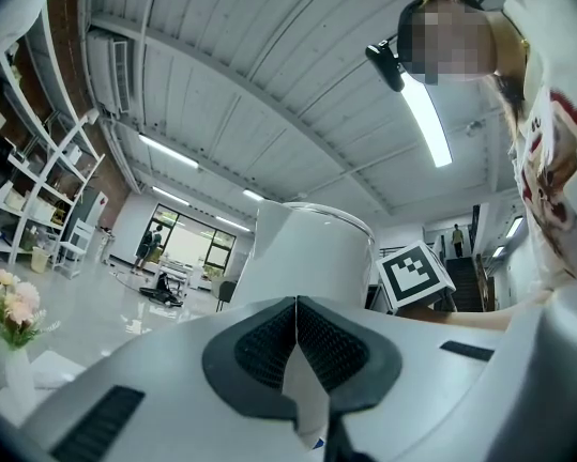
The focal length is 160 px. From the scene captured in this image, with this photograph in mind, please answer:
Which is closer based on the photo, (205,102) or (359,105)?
(359,105)

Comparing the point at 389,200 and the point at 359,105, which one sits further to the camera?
the point at 389,200

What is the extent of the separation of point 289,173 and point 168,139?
8.287ft

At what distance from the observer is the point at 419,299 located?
0.138 metres

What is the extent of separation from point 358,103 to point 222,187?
363.6cm

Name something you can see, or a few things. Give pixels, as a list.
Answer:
- kettle [315, 255]

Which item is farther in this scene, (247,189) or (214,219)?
(214,219)

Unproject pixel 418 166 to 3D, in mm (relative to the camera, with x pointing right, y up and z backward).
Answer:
(1959, 949, -1916)

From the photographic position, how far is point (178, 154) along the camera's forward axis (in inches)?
92.87

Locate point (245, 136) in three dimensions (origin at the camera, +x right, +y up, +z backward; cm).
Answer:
(-68.8, 146.8, -225.8)

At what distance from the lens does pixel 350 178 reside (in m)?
2.334

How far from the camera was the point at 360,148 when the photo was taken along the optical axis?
6.495 feet

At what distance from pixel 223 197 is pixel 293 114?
3.451 metres

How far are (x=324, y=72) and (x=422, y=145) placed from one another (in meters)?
1.579

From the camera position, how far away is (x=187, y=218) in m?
5.147

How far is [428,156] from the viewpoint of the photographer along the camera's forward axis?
66.63 inches

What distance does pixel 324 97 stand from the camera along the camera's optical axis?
1450 mm

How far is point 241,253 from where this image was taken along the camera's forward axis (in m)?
5.527
